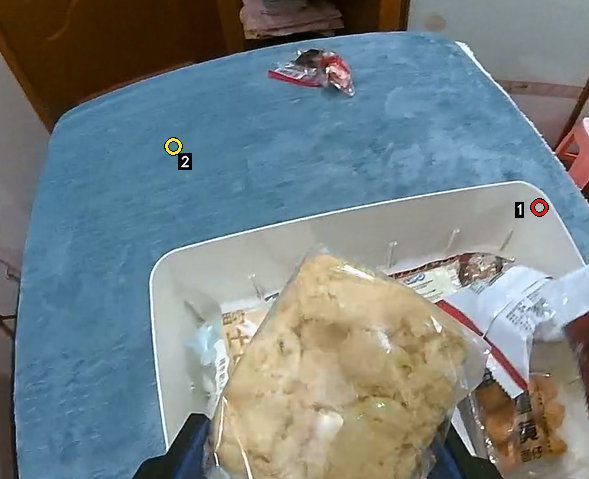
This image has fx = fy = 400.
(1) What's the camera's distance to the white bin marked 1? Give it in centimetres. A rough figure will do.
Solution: The white bin marked 1 sits about 29 cm away.
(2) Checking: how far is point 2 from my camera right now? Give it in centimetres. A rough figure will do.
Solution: 47 cm, roughly.
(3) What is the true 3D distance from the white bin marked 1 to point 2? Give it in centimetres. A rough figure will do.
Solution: Around 41 cm.
